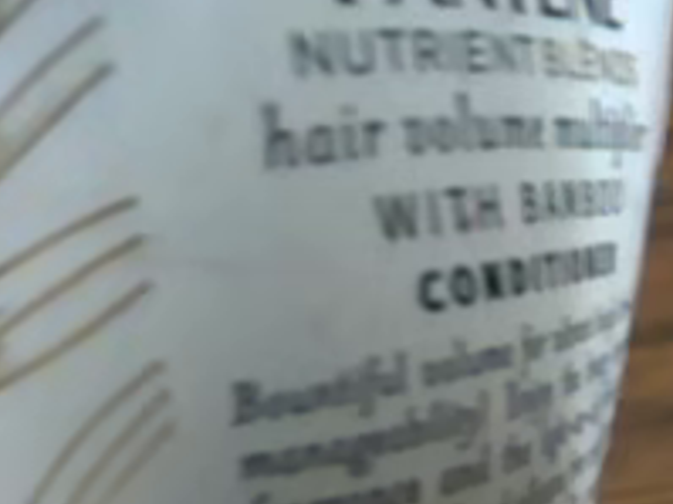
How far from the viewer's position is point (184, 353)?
6.6 cm

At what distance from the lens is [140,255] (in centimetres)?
6.6

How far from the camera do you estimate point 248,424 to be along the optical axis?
67mm

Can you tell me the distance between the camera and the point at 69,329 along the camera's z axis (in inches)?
2.63

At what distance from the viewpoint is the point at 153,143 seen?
0.217 feet

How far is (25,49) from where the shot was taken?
65 mm

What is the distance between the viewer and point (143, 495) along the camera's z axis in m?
0.066

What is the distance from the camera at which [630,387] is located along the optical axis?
121 mm
